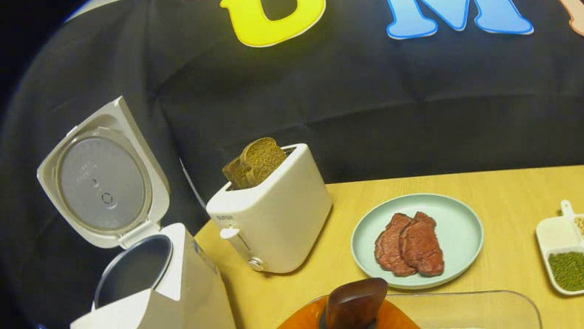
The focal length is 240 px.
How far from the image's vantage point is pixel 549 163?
0.348 meters

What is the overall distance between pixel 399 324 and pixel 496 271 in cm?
29.5

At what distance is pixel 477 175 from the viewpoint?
43.2cm

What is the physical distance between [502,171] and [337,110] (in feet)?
1.472

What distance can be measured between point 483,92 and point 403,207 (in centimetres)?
36.6

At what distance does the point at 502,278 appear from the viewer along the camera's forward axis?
204 millimetres

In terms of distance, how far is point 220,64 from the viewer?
0.662m

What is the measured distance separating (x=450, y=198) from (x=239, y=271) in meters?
0.451

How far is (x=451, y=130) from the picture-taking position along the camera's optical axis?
0.474 metres

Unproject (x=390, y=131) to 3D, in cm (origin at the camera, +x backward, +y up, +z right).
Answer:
(-55.0, 9.7, 23.7)

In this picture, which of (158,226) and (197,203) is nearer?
(158,226)

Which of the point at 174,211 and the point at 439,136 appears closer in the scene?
the point at 439,136

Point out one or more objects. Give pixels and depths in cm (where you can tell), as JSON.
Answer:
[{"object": "white toaster", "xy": [272, 218], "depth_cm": 36.1}, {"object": "open rice cooker", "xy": [165, 311]}, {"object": "pale green plate", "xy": [461, 229], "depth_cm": 31.3}, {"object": "dark wooden spoon", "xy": [354, 305], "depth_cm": 8.2}]

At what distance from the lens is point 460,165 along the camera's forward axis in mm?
494

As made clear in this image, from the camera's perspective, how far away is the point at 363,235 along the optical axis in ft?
1.243

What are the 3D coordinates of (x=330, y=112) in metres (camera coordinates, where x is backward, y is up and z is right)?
(-0.598, 0.153, 0.094)

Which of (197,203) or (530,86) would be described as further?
(197,203)

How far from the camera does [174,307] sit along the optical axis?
0.192 metres
